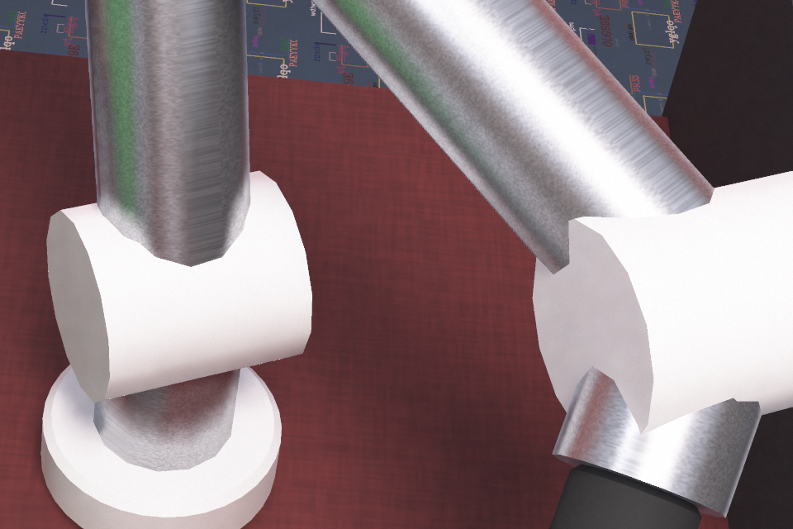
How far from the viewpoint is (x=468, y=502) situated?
1.099 meters

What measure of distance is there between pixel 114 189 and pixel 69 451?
0.156m

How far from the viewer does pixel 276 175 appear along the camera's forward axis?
1.246 metres

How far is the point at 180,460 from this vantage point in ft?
3.404

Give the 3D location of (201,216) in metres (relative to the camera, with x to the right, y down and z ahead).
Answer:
(-0.084, -0.021, 0.948)

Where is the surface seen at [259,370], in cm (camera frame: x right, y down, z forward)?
(-7.1, 5.5, 114.1)

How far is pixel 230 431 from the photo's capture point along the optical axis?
105.8cm

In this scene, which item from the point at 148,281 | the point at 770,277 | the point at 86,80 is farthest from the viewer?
the point at 86,80

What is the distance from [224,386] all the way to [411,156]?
298mm

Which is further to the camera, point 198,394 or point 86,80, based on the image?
point 86,80

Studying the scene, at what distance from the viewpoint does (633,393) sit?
0.784 metres

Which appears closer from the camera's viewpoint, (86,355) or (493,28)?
(493,28)

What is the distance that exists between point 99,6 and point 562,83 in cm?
21.5

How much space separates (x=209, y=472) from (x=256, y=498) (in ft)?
0.096

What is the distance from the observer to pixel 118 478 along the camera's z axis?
3.390 ft

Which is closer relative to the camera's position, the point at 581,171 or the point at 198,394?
the point at 581,171

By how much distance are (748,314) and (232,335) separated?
275 millimetres

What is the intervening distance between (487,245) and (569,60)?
1.386 ft

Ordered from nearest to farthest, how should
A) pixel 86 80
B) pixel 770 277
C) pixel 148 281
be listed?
pixel 770 277 < pixel 148 281 < pixel 86 80

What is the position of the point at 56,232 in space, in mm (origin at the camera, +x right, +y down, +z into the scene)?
(-153, -14, 988)

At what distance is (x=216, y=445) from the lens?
1.045 meters

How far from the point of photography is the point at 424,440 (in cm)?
112.4

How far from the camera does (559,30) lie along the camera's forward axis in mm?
821
